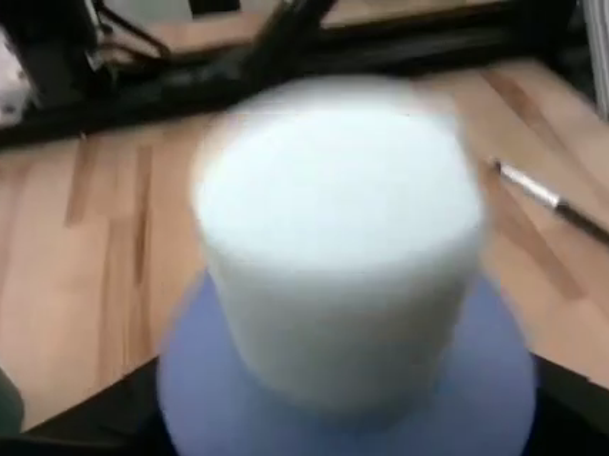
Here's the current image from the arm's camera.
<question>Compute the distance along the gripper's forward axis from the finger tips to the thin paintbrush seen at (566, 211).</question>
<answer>15.3 cm</answer>
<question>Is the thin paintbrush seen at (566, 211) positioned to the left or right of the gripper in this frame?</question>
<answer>right</answer>
